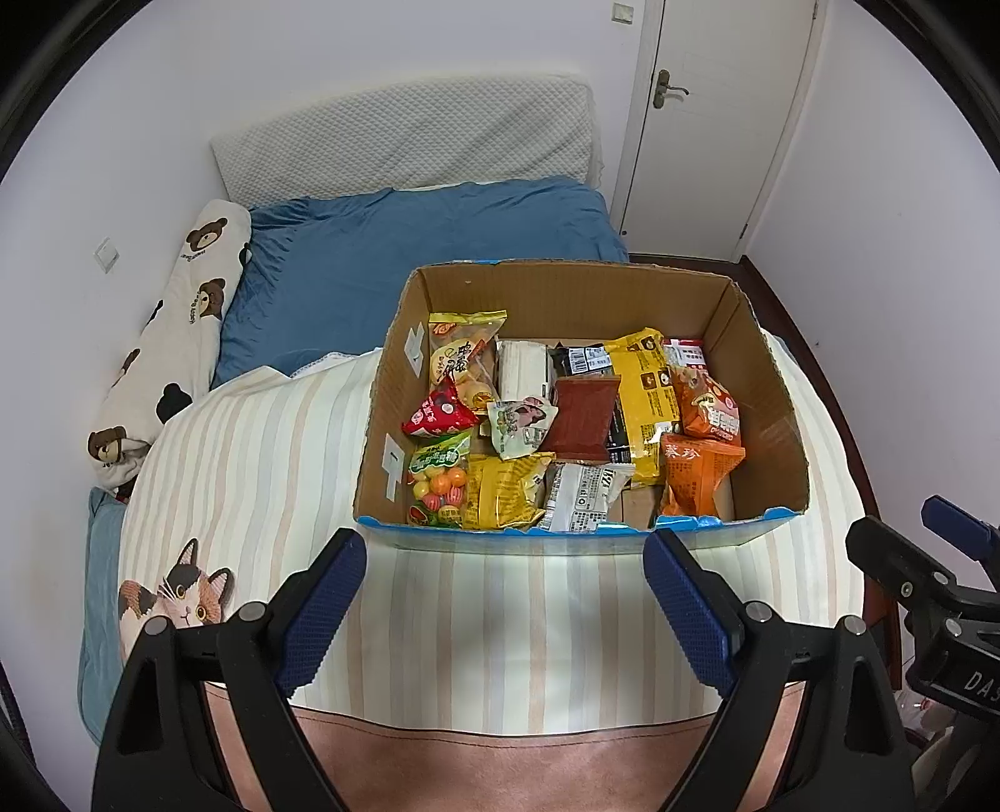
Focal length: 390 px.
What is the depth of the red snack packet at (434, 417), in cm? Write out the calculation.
Real size: about 5.6 cm
Edge pixels: (409, 434), (460, 400)
Size in the image = sqrt((460 - 409)^2 + (434 - 400)^2) = 61 px
Distance from the camera = focal length * real size / size in the image = 390 * 5.6 / 61 = 35.8 cm
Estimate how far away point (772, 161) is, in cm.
113.2
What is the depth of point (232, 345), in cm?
87.3
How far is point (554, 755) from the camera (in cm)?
24.4
